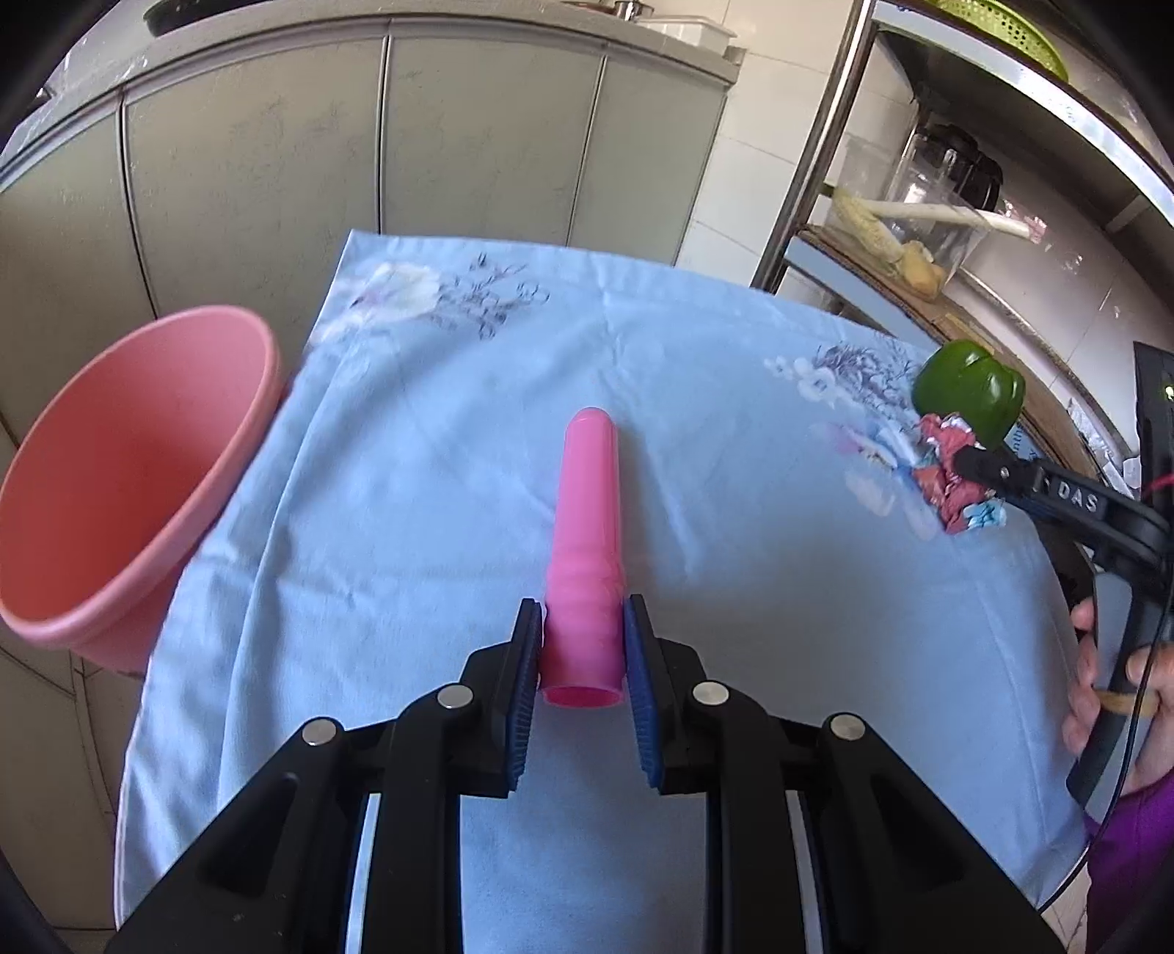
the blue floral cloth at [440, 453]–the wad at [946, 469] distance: 27.2 cm
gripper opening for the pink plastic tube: 2.1 cm
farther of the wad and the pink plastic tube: the wad
